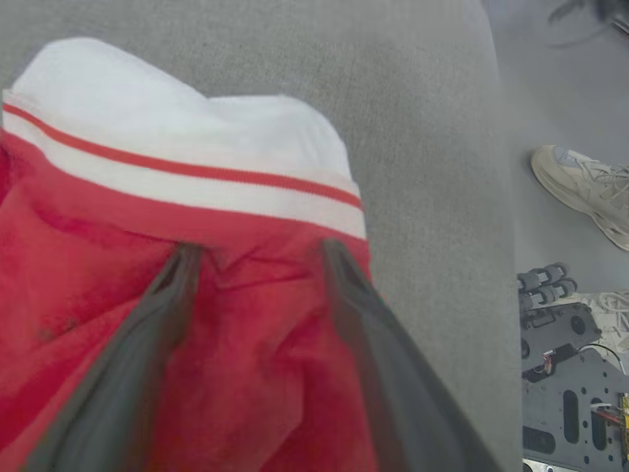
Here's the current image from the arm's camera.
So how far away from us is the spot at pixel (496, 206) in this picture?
21.7cm.

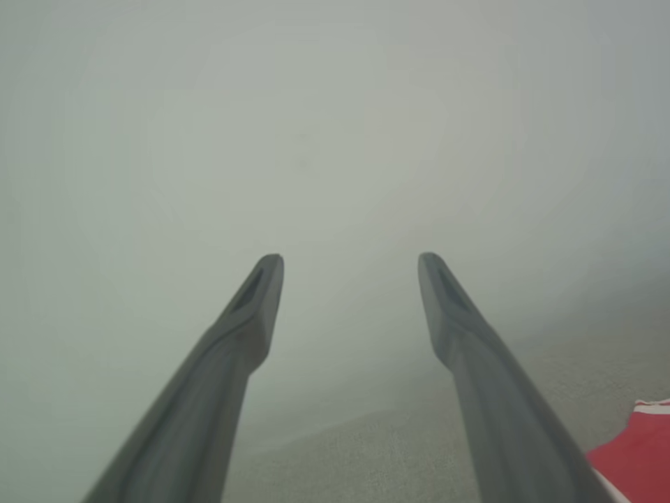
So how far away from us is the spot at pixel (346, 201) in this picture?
45.7cm.

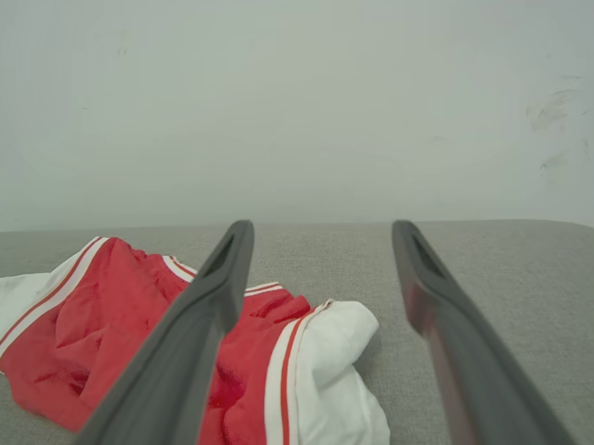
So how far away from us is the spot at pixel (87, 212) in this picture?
77.3cm.

